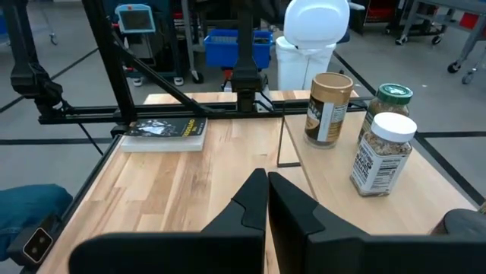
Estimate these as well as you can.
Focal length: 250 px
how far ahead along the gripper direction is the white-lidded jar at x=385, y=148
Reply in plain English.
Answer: Along the tool axis, the white-lidded jar at x=385, y=148 sits beyond the tool tip by 16.6 cm.
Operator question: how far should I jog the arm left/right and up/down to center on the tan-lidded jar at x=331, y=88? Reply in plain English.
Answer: Lining up the fingers on the tan-lidded jar at x=331, y=88 means moving them 11.3 cm right and 0.0 cm up.
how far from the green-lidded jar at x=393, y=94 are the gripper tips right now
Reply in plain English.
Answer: The gap between the jaw tips and the green-lidded jar at x=393, y=94 is about 31.0 cm.
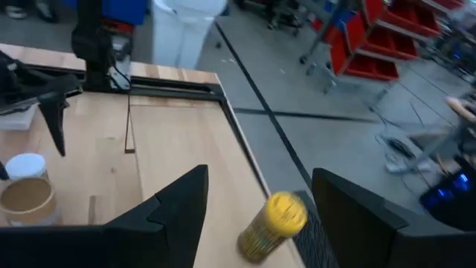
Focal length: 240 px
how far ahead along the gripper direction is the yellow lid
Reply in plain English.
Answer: Along the tool axis, the yellow lid sits beyond the tool tip by 13.6 cm.
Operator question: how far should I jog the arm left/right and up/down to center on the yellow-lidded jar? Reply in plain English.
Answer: Lining up the fingers on the yellow-lidded jar means moving them 3.2 cm right and 12.7 cm down.
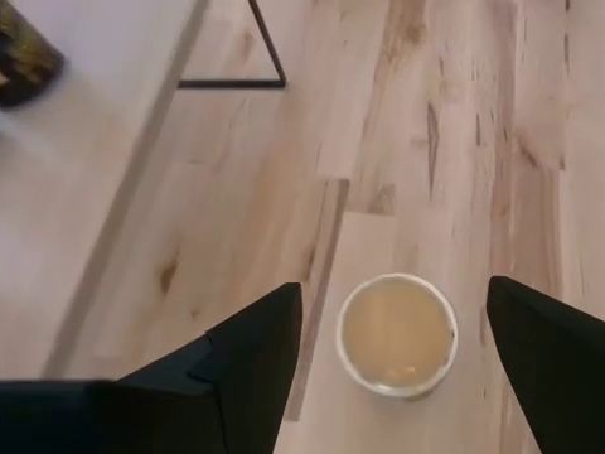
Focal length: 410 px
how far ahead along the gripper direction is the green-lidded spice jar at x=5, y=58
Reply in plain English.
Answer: Along the tool axis, the green-lidded spice jar at x=5, y=58 sits beyond the tool tip by 13.0 cm.
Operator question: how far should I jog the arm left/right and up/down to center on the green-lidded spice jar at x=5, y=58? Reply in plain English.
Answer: Lining up the fingers on the green-lidded spice jar at x=5, y=58 means moving them 19.3 cm left and 6.8 cm up.
